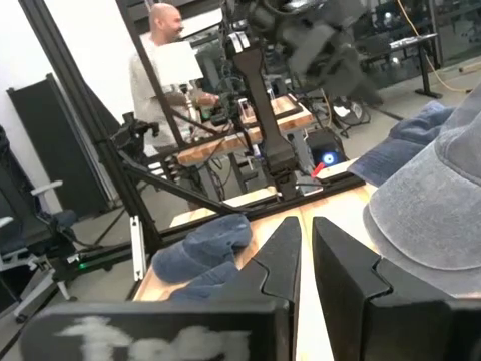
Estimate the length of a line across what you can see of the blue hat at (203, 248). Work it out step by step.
Real size ~ 21.7 cm
Opposite edges: (153, 269), (250, 229)
Apparent size = sqrt((250 - 153)**2 + (269 - 229)**2) = 105 px
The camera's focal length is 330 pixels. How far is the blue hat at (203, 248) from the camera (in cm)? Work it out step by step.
Depth = focal length * real size / apparent size = 330 * 21.7 / 105 = 68.2 cm
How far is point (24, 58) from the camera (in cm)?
346.4
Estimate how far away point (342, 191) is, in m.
0.80
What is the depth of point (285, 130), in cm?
170.6
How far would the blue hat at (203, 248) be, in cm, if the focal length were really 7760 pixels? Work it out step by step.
Depth = focal length * real size / apparent size = 7760 * 21.7 / 105 = 1603.7 cm
